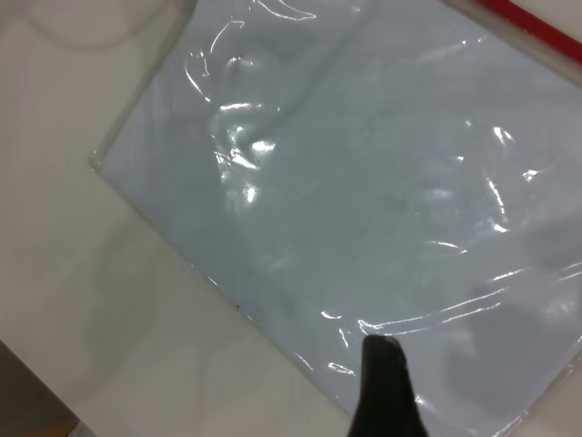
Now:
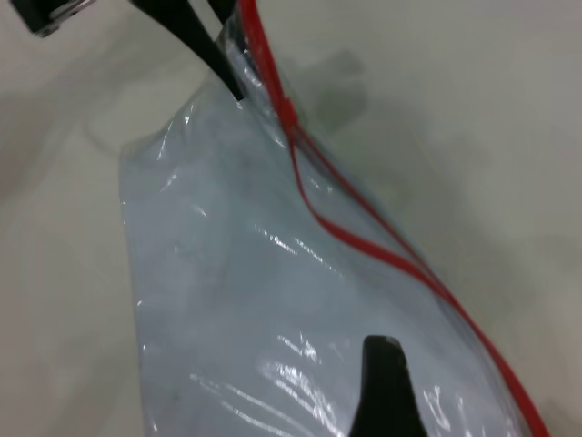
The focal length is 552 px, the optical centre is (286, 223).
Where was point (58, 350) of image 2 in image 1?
[88, 274]
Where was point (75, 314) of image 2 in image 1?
[90, 237]
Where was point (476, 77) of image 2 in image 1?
out of view
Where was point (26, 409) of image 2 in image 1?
[80, 333]
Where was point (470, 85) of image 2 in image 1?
out of view
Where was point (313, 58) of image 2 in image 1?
out of view
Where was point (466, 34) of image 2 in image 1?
out of view
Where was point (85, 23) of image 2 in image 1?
out of view
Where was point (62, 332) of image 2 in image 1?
[85, 257]
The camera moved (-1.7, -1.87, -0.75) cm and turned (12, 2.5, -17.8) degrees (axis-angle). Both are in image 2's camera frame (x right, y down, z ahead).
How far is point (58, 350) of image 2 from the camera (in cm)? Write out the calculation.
Same point in image 1: (88, 274)
Lens distortion: small
Corrected for the turn = (88, 274) rotated by (-12, -2.5, 17.8) degrees = (29, 323)
Disparity in x = 29 - 58 = -29 px
Pixels from centre = 29 - 286 = -257 px
Depth = (focal length · move right - pixels from centre · move ahead) / disparity = (552 · (-1.7) - (-257) · (-0.75)) / (-29) = (-938.4 - 192.75) / (-29) = -1131.15 / (-29) = 39.0 cm
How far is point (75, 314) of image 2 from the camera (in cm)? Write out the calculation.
Same point in image 1: (90, 237)
Lens distortion: small
Corrected for the turn = (90, 237) rotated by (-12, -2.5, 17.8) degrees = (46, 287)
Disparity in x = 46 - 75 = -29 px
Pixels from centre = 46 - 286 = -240 px
Depth = (focal length · move right - pixels from centre · move ahead) / disparity = (552 · (-1.7) - (-240) · (-0.75)) / (-29) = (-938.4 - 180) / (-29) = -1118.4 / (-29) = 38.6 cm
